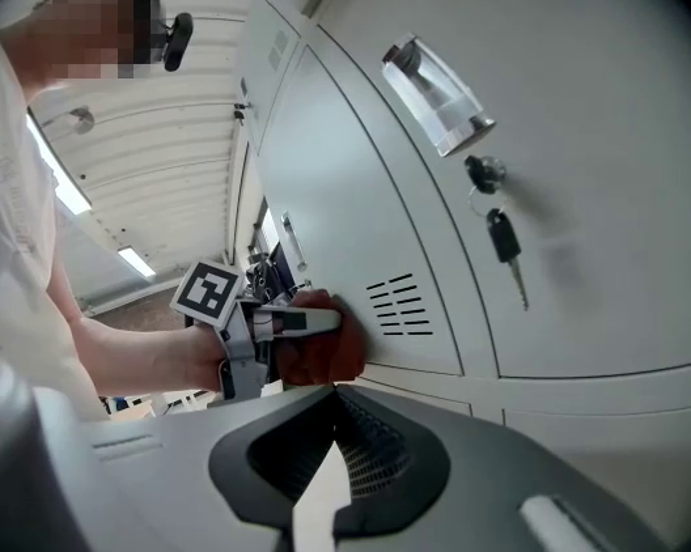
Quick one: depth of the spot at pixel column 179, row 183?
Roughly 73.0 inches
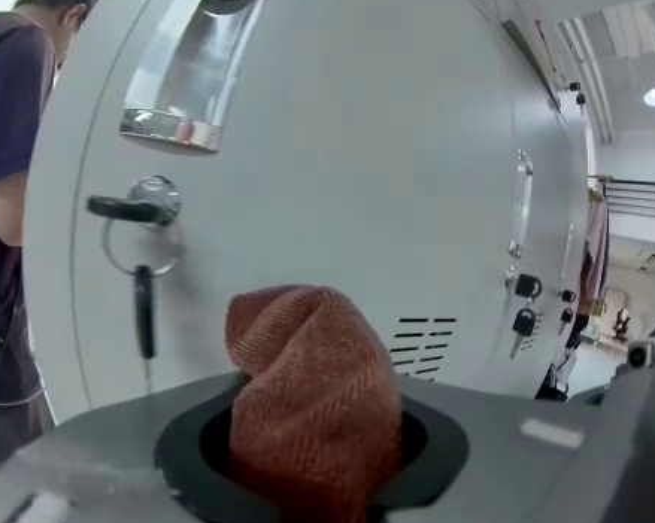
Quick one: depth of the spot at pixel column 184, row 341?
Roughly 3.3 inches
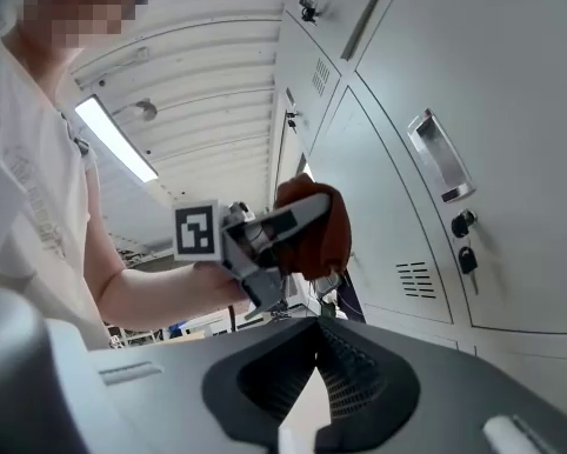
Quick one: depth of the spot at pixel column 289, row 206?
Roughly 7.9 inches
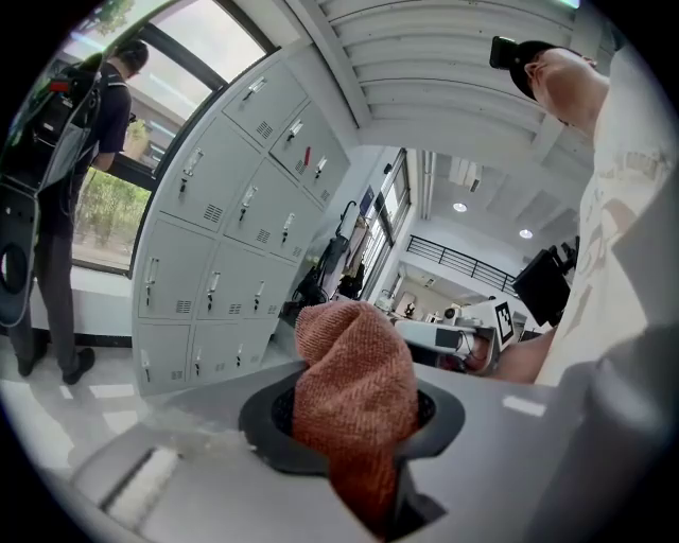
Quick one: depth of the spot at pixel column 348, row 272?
Roughly 77.5 inches
